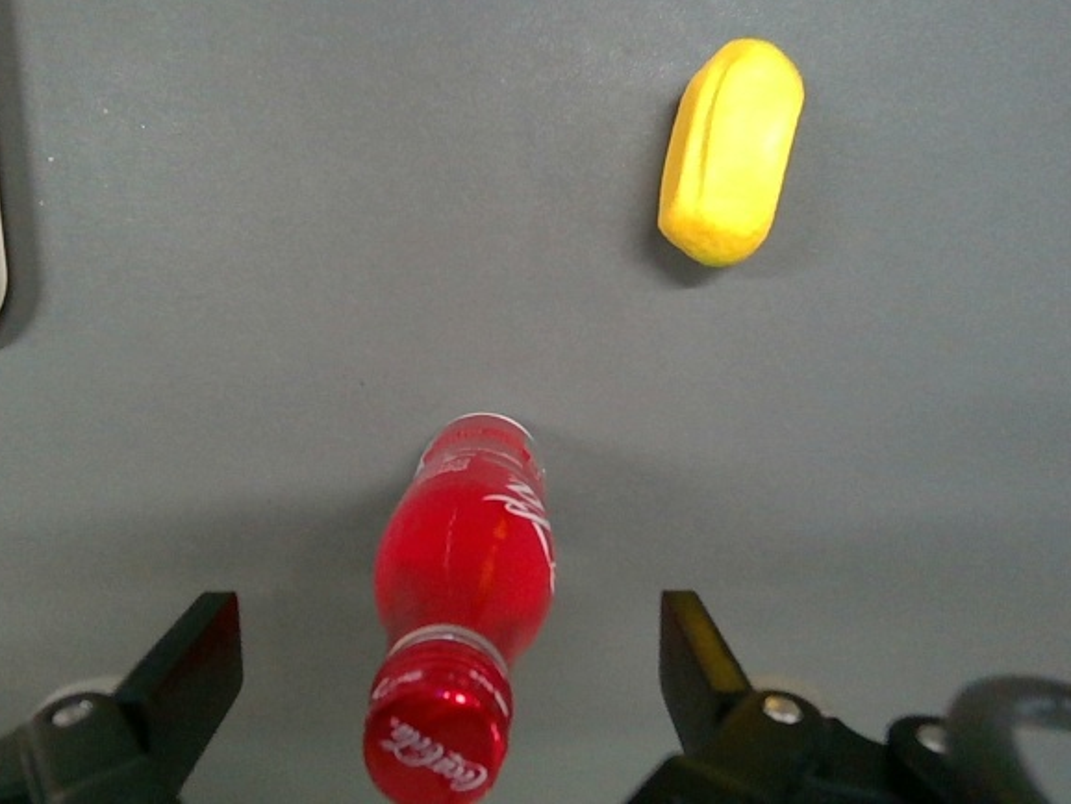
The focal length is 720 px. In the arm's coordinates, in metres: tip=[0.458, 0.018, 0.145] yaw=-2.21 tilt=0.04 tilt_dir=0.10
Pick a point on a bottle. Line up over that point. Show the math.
Bottle: at (462, 608)
Where the gripper would land: (442, 605)
Offset right in the image ≈ 0.004 m
Offset up in the image ≈ -0.002 m
Image right, in the arm's axes = (cos(yaw), sin(yaw)) = (cos(-2.21), sin(-2.21)) = (-0.597, -0.803)
Image up, in the arm's axes = (-sin(yaw), cos(yaw)) = (0.803, -0.597)
Move = offset right × image right + offset up × image up = 0.004 × (-0.597, -0.803) + (-0.002) × (0.803, -0.597) = (-0.004, -0.002) m
Goal = tip + move = (0.458, 0.018) + (-0.004, -0.002) = (0.454, 0.016) m
Length of the move = √((-0.004)² + (-0.002)²) = 0.004 m
Lined up already (within 0.02 m)? 0.004 < 0.02, so yes
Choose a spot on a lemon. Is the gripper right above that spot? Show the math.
Lemon: at (730, 150)
Where the gripper would land: (442, 605)
Offset right in the image ≈ 0.093 m
Offset up in the image ≈ 0.115 m
Image right, in the arm's axes = (cos(yaw), sin(yaw)) = (cos(-2.21), sin(-2.21)) = (-0.597, -0.803)
Image up, in the arm's axes = (-sin(yaw), cos(yaw)) = (0.803, -0.597)
Move = offset right × image right + offset up × image up = 0.093 × (-0.597, -0.803) + 0.115 × (0.803, -0.597) = (0.037, -0.143) m
Goal = tip + move = (0.458, 0.018) + (0.037, -0.143) = (0.495, -0.125) m
Length of the move = √(0.037² + (-0.143)²) = 0.148 m
Lined up (within 0.02 m)? 0.148 ≥ 0.02, so no
